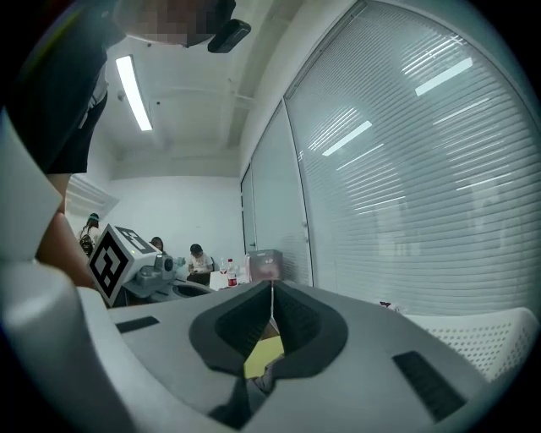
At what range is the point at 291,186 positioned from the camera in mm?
943

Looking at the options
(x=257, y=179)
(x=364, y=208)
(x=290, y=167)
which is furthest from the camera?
(x=257, y=179)

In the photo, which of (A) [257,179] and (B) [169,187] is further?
(B) [169,187]

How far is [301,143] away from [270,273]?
95.1cm

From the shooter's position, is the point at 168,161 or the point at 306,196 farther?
the point at 168,161

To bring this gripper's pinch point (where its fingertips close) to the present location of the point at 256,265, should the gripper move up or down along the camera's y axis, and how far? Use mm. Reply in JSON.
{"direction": "down", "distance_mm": 292}

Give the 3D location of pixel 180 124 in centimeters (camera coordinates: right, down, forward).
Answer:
(-196.9, -198.9, 207.7)

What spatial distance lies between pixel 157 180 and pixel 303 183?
3.18 m

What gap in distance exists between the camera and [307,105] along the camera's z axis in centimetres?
71.3

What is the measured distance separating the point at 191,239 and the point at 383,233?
282.0 cm

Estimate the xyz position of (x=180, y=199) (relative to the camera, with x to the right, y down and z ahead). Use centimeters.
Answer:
(-191.9, -35.9, 236.9)

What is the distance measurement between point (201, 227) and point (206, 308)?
8.963ft

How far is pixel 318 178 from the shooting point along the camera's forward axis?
701 mm

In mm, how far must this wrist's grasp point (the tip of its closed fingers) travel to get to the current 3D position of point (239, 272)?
1267

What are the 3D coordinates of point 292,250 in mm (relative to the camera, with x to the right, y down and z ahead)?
(161, 265, 951)

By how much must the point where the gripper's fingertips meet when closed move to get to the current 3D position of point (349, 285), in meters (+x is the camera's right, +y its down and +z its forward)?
(0.386, 0.282, 0.410)

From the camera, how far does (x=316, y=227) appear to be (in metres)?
0.73

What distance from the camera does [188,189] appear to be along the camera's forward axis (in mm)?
2460

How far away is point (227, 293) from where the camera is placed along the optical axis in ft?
0.27

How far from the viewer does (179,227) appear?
2.27m

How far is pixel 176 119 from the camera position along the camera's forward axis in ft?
6.26

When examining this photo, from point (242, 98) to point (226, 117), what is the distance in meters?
0.55

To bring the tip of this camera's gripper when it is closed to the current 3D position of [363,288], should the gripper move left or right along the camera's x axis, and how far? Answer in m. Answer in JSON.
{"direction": "right", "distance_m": 0.418}

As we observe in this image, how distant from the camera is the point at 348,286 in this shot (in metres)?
0.52

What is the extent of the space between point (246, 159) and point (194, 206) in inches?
56.73

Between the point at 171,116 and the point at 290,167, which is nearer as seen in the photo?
the point at 290,167

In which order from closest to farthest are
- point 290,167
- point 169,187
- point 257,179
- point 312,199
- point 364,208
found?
1. point 364,208
2. point 312,199
3. point 290,167
4. point 257,179
5. point 169,187
